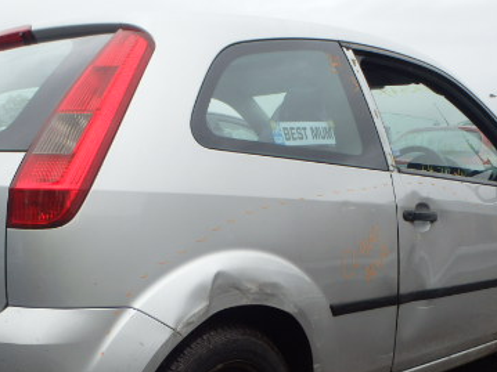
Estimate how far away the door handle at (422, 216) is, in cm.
239.0
